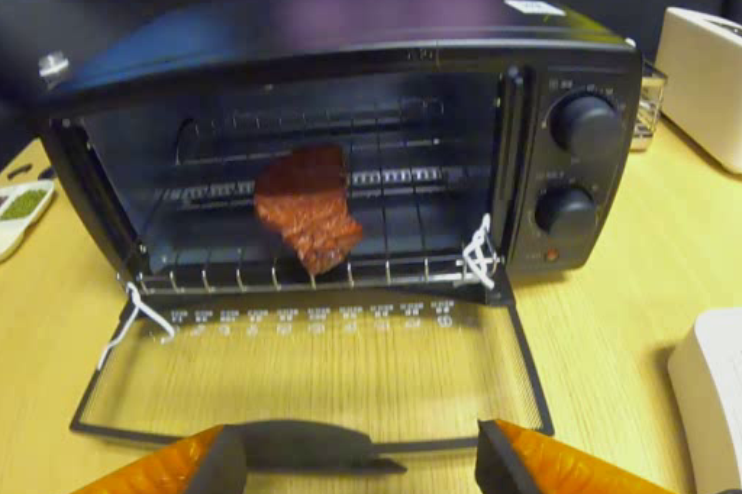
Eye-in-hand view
- the food located at (303,213) real width (m): 0.05
- distance the food located at (303,213) to the black toaster oven located at (477,199) (m): 0.11
- the food located at (303,213) camera range (m): 0.27
- distance camera to the black toaster oven (m): 0.30
